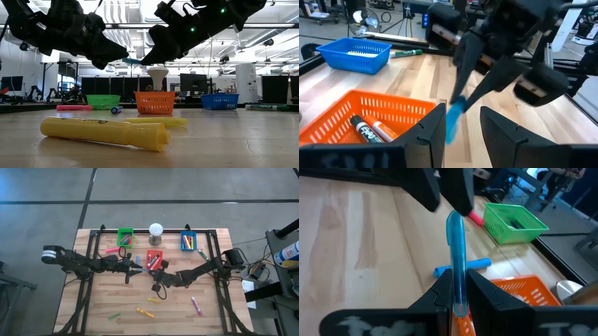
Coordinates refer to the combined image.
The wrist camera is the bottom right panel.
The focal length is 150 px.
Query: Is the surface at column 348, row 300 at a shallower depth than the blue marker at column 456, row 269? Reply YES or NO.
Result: NO
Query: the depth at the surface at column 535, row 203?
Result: approximately 328.0 centimetres
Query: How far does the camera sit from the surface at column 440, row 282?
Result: approximately 8.3 centimetres
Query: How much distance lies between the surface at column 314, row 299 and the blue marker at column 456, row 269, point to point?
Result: approximately 18.6 centimetres
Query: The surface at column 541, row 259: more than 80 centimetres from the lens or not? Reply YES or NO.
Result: NO
